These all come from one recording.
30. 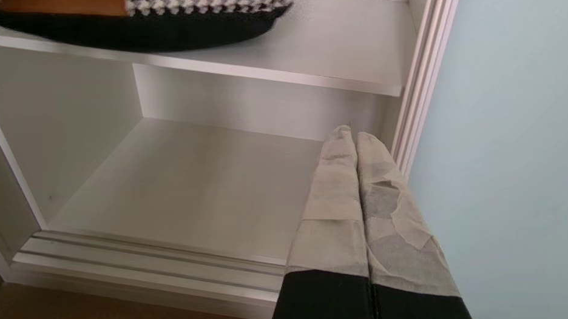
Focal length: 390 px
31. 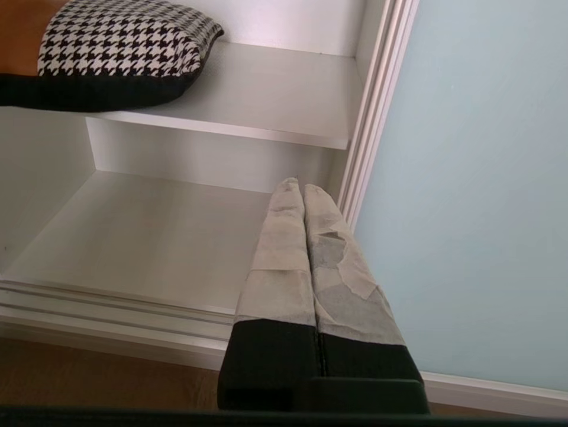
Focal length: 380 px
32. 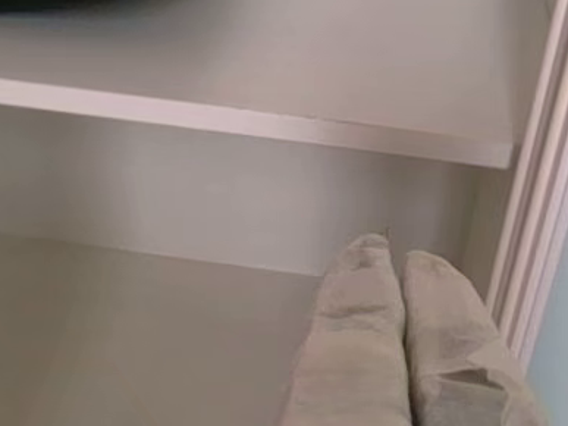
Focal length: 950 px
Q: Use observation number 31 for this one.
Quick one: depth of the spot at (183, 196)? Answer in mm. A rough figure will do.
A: around 1162 millimetres
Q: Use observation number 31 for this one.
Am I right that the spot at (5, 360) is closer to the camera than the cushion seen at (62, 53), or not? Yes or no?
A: no
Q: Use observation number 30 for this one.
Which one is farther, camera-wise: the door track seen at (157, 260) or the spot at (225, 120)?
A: the spot at (225, 120)
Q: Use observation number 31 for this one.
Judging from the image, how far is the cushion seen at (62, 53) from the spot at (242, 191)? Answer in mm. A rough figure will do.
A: around 744 millimetres
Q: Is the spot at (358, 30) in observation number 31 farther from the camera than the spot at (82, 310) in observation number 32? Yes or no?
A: no
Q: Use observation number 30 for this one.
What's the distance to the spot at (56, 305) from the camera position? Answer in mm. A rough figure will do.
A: around 862 millimetres
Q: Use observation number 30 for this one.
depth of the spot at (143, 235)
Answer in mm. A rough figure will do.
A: around 919 millimetres
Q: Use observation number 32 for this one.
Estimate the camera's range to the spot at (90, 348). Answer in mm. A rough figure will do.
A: around 1076 millimetres
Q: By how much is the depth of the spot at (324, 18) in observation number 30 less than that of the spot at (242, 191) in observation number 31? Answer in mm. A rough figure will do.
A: 430 millimetres
